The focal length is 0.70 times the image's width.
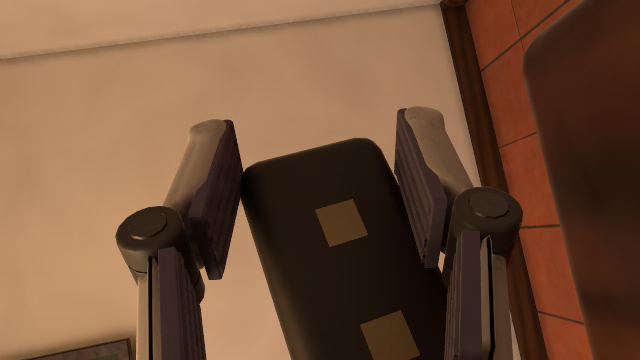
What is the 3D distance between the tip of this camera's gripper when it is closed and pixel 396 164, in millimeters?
28

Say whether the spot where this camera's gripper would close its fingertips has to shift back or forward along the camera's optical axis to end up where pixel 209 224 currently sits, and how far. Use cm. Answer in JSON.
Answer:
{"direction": "back", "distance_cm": 2.8}

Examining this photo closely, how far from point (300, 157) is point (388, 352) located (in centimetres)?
6.3

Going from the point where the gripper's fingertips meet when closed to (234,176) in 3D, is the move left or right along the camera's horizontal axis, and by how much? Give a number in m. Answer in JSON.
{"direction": "left", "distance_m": 0.026}

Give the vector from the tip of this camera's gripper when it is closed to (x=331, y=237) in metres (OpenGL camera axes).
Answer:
(0.004, -0.020, 0.006)

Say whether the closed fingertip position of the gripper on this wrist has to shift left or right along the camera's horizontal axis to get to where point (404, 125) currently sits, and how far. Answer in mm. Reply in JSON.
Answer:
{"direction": "right", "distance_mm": 25}

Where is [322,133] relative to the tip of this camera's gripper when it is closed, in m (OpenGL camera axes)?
(0.010, 0.165, -1.499)

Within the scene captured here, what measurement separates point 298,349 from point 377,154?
65mm

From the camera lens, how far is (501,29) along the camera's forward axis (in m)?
1.529

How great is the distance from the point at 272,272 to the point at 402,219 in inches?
1.64

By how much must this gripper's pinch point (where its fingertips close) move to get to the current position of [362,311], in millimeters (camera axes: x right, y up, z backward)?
(12, -38, 15)

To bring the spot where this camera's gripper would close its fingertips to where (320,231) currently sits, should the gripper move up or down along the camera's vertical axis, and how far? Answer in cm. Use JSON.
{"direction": "down", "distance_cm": 1.8}

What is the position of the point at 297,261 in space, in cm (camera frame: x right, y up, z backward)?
(-0.6, -2.3, -12.6)

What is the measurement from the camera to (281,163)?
0.462 ft

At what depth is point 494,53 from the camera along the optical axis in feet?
5.238

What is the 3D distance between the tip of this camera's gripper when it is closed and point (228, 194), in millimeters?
27

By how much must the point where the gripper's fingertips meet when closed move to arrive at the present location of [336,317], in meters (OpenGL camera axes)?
(0.005, -0.040, 0.017)

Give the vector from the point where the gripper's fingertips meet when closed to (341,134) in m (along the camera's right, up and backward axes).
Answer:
(0.079, 0.162, -1.506)

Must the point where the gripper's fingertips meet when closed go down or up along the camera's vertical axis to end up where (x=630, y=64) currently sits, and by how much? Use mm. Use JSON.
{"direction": "up", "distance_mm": 25}

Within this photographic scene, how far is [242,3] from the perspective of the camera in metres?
1.488
